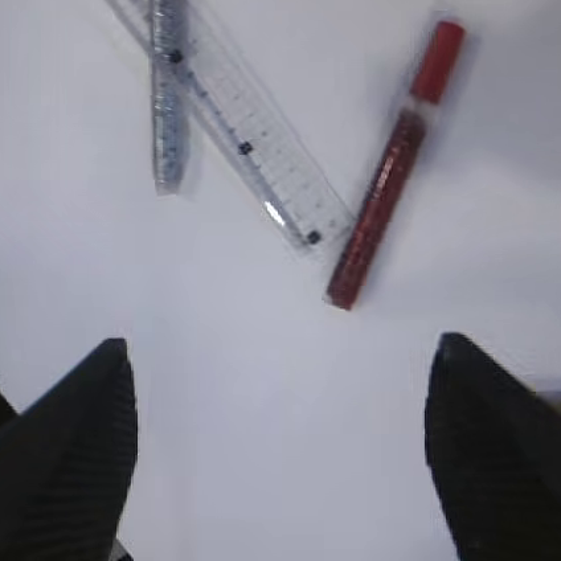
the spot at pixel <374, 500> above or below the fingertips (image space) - Below.
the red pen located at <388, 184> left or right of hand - Right.
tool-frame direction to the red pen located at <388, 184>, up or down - Down.
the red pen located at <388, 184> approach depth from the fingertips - 16.1 cm.
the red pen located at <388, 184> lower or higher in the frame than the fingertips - Higher.
